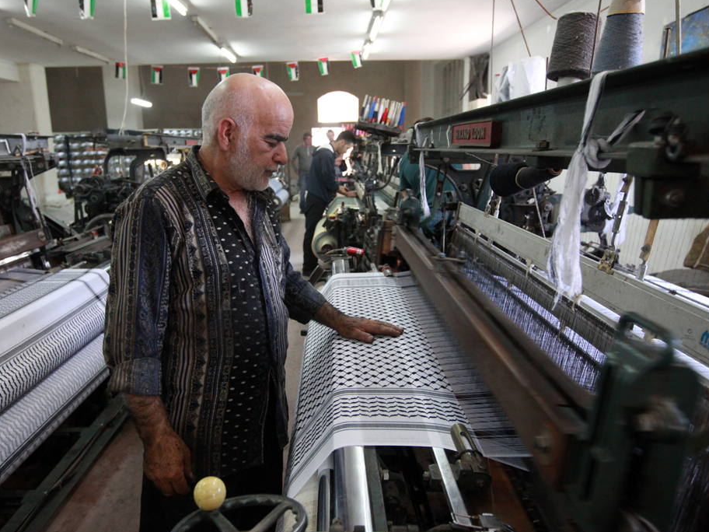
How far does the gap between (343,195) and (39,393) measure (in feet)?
15.6

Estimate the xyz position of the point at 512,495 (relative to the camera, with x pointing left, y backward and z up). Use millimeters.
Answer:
(-384, -1157, -560)

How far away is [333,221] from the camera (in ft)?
14.2

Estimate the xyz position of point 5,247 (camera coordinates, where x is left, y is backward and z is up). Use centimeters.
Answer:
(252, -321, 13)

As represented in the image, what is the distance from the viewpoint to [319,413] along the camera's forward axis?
1.41m

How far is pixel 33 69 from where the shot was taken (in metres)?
11.4

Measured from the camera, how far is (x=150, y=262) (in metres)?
1.28

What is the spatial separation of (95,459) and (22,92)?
12.5 meters

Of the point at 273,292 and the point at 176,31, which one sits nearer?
the point at 273,292

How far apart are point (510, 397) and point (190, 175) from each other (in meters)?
1.11

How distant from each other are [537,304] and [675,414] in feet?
3.94

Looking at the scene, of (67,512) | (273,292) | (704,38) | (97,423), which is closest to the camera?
(273,292)

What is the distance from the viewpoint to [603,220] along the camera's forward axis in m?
3.49

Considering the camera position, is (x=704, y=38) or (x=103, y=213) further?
(x=103, y=213)

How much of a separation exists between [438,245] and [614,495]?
7.84 ft

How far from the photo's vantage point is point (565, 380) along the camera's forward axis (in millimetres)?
1050

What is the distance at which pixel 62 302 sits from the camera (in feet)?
8.97

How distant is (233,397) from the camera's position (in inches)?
57.5

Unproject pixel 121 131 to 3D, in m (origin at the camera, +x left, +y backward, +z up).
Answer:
(2.68, -5.20, 1.55)

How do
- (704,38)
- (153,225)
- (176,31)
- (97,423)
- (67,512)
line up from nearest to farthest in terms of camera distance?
(153,225), (67,512), (97,423), (704,38), (176,31)

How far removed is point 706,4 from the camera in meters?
4.41

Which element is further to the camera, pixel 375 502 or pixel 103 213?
pixel 103 213

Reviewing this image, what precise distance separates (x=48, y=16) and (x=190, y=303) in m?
9.13
